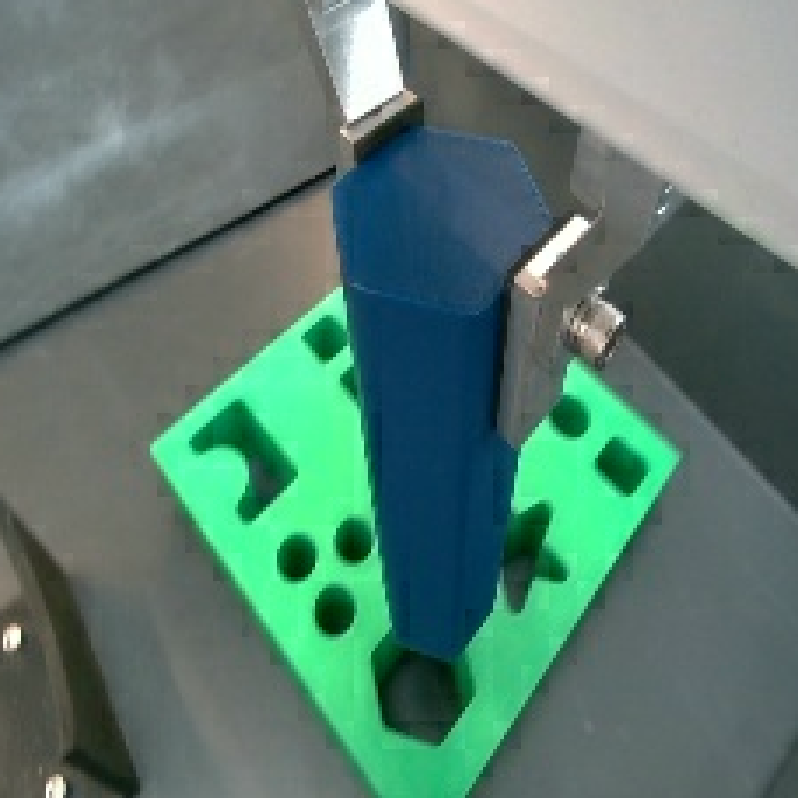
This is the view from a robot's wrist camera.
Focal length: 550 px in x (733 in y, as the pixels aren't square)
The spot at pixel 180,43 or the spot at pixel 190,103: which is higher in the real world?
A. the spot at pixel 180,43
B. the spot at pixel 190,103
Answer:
A. the spot at pixel 180,43
